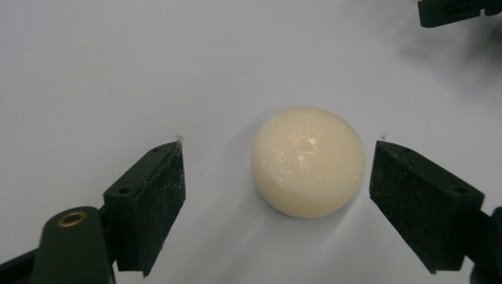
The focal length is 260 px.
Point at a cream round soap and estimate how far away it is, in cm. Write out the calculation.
Location: (307, 147)
Opposite edges: (252, 162), (364, 162)
Span in pixels = 364 − 252 = 112 px
Actual span ≈ 6.2 cm
Distance from the camera = focal length × actual span / span in pixels = 260 × 6.2 / 112 = 14.4 cm
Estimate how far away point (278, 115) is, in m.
0.158
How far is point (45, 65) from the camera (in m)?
0.223
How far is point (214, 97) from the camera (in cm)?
20.7
